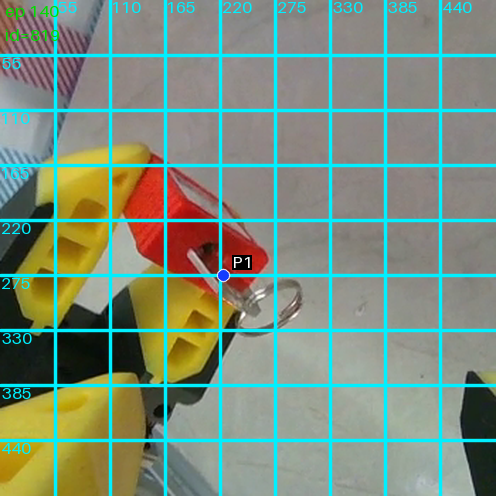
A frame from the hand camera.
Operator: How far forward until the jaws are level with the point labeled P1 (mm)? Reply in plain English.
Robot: Estimated 77 millimeters.
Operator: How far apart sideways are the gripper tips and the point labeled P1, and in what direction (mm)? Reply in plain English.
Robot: It comes to 24 millimeters left.
